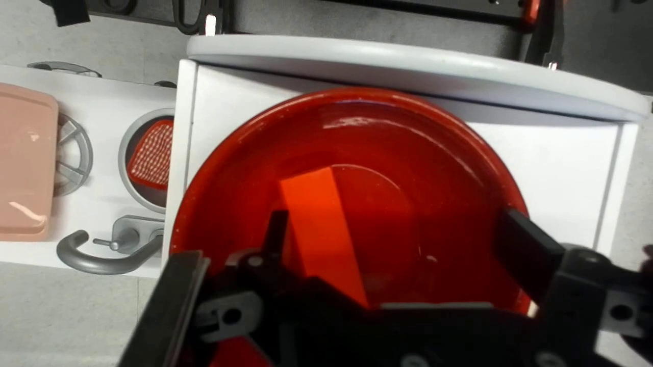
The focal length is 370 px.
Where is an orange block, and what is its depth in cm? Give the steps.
Pixel: (326, 230)
Opposite edges: (296, 249), (350, 234)
Size in pixels = sqrt((350 - 296)^2 + (249 - 234)^2) = 56 px
Physical size ≈ 2.9 cm
Distance = focal length * physical size / size in pixels = 370 * 2.9 / 56 = 19.2 cm
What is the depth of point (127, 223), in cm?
57.7
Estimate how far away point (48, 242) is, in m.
0.579
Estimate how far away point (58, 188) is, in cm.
56.7
